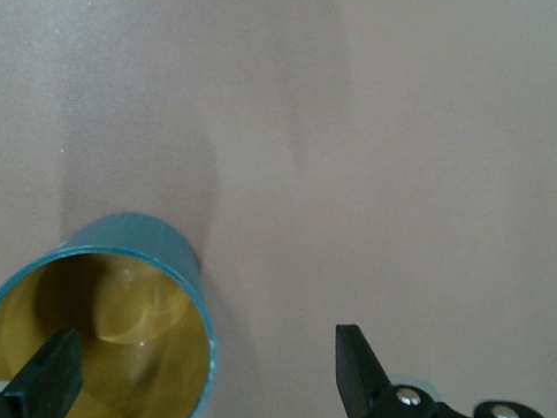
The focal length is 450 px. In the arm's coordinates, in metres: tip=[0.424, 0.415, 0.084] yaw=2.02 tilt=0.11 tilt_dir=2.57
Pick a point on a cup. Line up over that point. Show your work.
Cup: at (121, 282)
Going straight down, the gripper lands at: (202, 274)
Error right in the picture: about -0.042 m
Error up in the picture: about -0.002 m
Picture right, in the arm's axes = (cos(yaw), sin(yaw)) = (cos(2.02), sin(2.02)) = (-0.434, 0.901)
Picture up, in the arm's axes = (-sin(yaw), cos(yaw)) = (-0.901, -0.434)
Move = error right * picture right + error up * picture up = -0.042 * (-0.434, 0.901) + (-0.002) * (-0.901, -0.434) = (0.020, -0.037) m
Target = tip + move = (0.424, 0.415) + (0.020, -0.037) = (0.444, 0.378) m
Length of the move = sqrt(0.020^2 + (-0.037)^2) = 0.042 m
Lined up before moving (within 0.02 m)? 0.042 >= 0.02, so no
